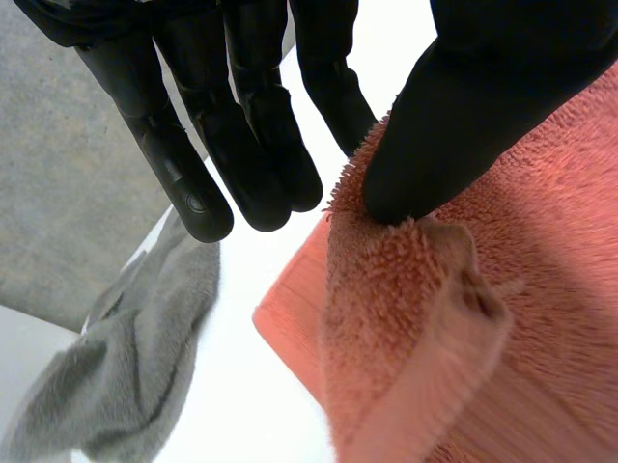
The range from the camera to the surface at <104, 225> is 63.9 centimeters.
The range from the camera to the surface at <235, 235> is 42.8 centimeters.
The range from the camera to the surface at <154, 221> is 67.5 centimeters.
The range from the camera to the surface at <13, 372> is 48.4 centimeters.
